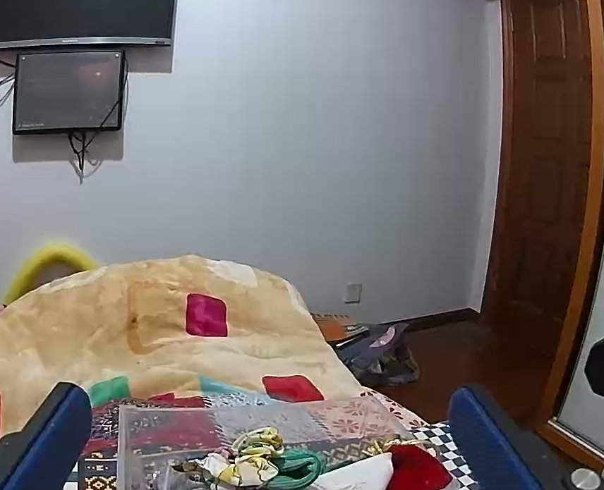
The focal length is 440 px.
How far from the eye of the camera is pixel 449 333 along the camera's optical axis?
2315 mm

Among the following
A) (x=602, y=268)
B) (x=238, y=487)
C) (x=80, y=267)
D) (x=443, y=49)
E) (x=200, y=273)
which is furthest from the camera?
(x=443, y=49)

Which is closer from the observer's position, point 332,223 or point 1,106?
point 1,106

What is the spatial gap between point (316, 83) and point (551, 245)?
4.477 feet

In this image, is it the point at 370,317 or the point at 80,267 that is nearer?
the point at 80,267

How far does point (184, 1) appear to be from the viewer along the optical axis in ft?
4.637

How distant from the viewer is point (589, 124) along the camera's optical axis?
5.428 feet

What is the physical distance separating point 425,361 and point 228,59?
1578mm

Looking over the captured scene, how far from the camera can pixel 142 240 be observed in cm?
155.4

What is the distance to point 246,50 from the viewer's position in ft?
5.141

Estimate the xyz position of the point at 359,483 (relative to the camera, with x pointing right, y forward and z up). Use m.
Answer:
(0.048, 0.302, -0.186)

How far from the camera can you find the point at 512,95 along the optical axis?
208.2cm

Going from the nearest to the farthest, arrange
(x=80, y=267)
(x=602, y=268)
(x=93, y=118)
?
(x=602, y=268) < (x=93, y=118) < (x=80, y=267)

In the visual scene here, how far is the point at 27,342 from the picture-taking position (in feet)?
2.190

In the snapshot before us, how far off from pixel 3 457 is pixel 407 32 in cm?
217.1

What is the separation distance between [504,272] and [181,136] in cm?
178.4

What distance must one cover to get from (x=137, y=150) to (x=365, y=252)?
1.114 meters

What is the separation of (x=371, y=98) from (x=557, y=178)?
39.32 inches

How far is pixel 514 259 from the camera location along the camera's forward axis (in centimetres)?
214.0

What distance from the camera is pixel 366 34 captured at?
1775mm

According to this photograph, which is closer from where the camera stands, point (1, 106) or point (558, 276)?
point (1, 106)

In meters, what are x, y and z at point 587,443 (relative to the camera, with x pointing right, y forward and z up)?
(0.967, 1.103, -0.641)

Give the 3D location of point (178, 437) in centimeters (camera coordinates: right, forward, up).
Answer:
(-12.1, 39.0, -19.2)
